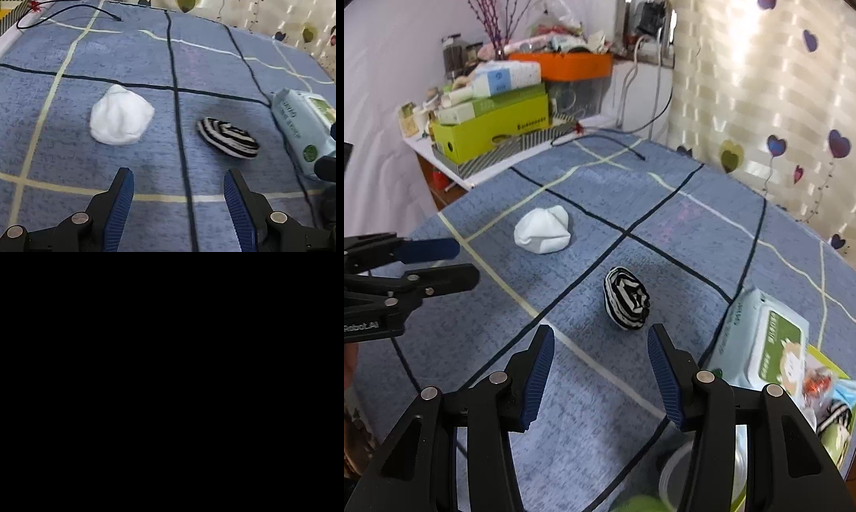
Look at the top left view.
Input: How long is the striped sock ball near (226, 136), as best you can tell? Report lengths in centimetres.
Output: Roughly 8.0 centimetres.
